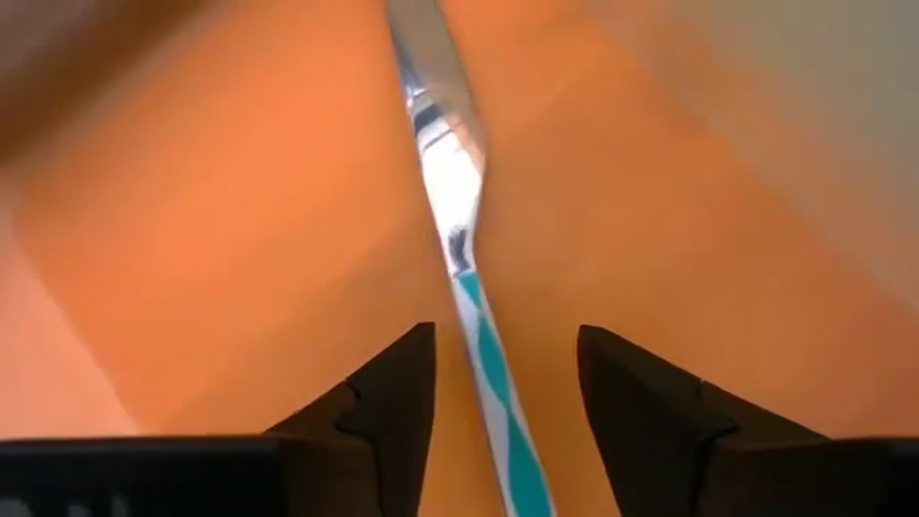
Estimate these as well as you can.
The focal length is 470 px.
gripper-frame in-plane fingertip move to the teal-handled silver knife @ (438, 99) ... 1.7 centimeters left, 5.4 centimeters up.
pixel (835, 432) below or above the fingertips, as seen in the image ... Below.
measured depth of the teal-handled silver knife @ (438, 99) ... 12.0 centimeters.
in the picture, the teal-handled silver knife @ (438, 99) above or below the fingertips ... Above.
